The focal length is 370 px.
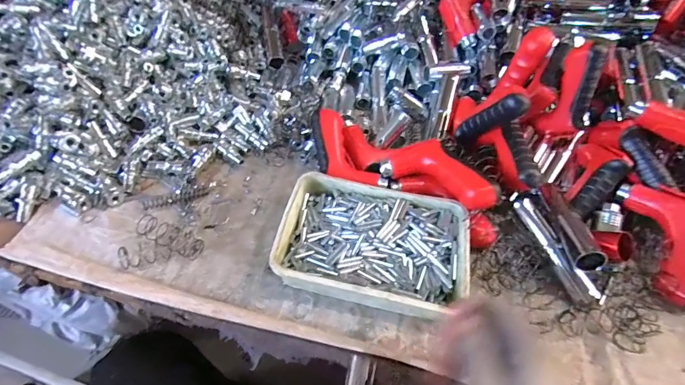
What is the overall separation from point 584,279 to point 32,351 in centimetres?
138.3

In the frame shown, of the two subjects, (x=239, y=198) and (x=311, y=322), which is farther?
(x=239, y=198)

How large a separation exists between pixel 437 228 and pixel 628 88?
342 millimetres

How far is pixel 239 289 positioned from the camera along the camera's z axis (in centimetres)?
38.5

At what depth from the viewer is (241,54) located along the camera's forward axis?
593 mm

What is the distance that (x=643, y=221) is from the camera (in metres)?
0.425

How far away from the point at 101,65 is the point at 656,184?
2.335 feet

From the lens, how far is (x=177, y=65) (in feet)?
1.785

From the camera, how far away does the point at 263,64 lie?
1.950 feet

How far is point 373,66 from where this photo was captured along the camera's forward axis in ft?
1.985

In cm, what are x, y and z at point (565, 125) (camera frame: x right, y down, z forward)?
(29.1, -8.8, 48.0)

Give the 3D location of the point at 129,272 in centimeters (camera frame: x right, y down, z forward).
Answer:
(-22.5, 8.5, 38.8)

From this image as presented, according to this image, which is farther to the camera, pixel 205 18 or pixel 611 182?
pixel 205 18

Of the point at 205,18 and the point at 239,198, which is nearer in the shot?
the point at 239,198

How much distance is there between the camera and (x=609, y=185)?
443 mm

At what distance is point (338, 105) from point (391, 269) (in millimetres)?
284

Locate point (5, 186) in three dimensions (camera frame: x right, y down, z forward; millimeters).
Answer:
(-384, -7, 418)

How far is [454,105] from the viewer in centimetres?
52.9

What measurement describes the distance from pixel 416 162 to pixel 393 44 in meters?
0.264

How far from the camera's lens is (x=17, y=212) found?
1.357ft

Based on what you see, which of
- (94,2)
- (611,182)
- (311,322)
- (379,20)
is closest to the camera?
(311,322)

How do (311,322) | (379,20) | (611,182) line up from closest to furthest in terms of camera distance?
(311,322), (611,182), (379,20)

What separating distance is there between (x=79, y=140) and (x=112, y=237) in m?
0.131
